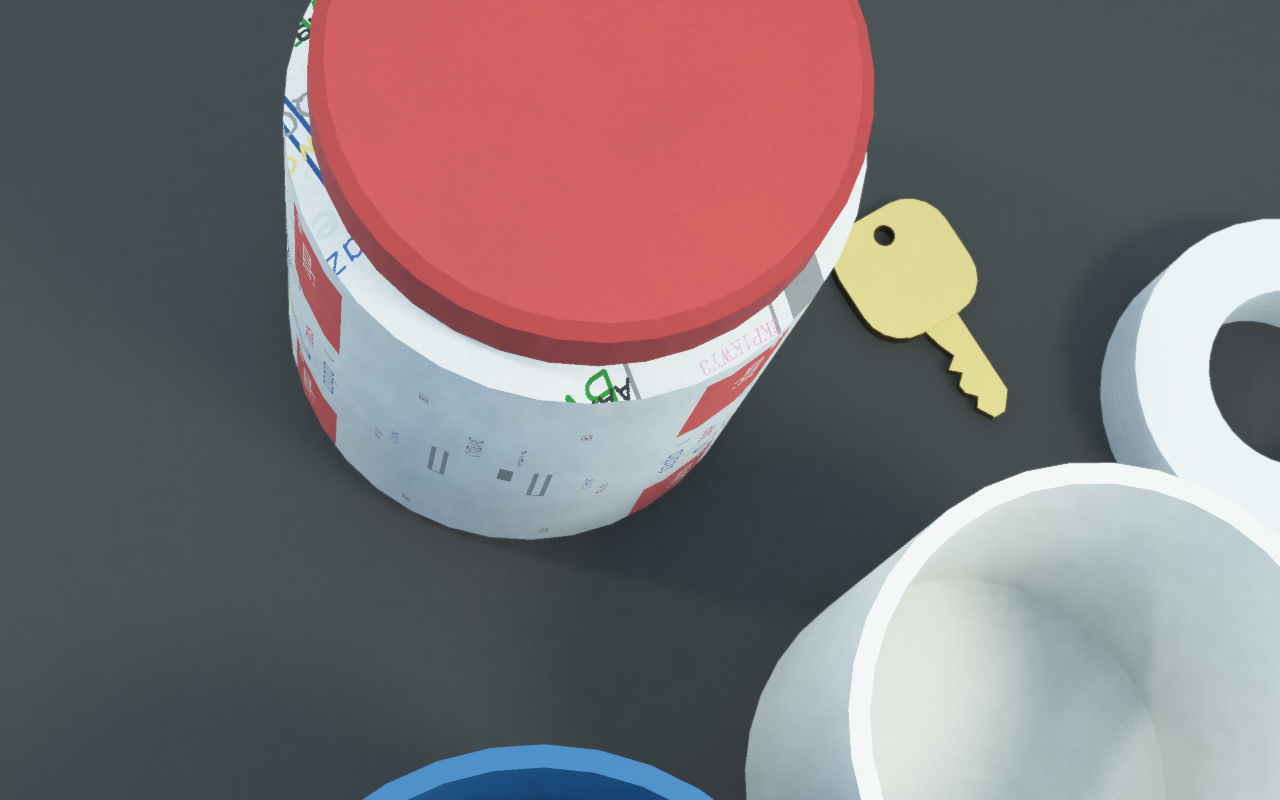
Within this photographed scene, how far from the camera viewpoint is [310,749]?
1.290 feet

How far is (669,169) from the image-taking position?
0.302m

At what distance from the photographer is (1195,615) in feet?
1.223

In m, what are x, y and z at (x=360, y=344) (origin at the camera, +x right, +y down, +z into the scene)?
(-0.039, -0.008, 0.329)

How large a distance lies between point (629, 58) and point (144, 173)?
0.139 m

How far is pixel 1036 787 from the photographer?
40.4 cm

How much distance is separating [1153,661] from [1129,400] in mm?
46

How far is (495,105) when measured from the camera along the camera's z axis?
30.1 cm

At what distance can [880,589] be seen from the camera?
330mm

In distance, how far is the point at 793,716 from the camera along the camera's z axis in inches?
14.38

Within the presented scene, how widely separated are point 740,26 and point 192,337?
0.140 meters

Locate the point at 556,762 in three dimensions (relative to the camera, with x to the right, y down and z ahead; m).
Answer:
(-0.011, 0.047, 0.310)

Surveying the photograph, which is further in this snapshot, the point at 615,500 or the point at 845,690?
the point at 615,500

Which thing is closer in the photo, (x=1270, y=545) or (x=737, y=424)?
(x=1270, y=545)

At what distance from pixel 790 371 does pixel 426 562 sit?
7.3 centimetres

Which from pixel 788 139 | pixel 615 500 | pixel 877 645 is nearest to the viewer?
pixel 788 139

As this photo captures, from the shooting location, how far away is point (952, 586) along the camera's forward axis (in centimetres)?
41.1
